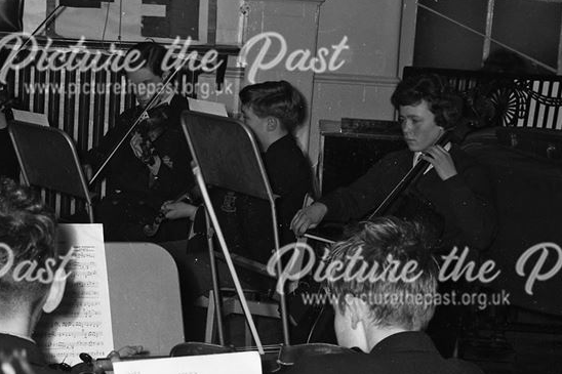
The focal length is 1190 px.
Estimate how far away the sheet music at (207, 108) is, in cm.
350.6
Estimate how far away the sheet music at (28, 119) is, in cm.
419.5
